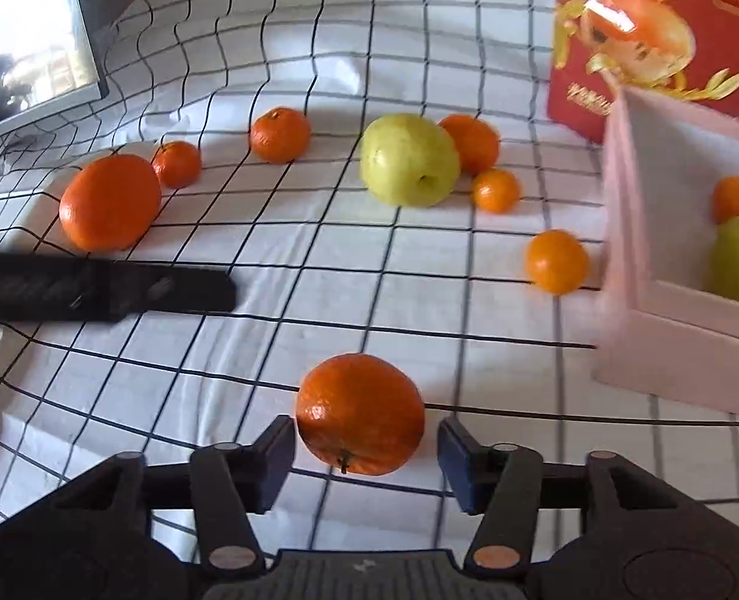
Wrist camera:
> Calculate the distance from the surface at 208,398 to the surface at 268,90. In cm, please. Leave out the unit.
27.1
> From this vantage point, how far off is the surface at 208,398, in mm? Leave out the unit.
208
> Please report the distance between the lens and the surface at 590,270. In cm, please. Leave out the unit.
23.1
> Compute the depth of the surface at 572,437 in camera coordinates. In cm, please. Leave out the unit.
17.2
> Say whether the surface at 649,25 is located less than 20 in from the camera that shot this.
yes
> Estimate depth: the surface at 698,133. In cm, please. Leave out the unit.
23.7
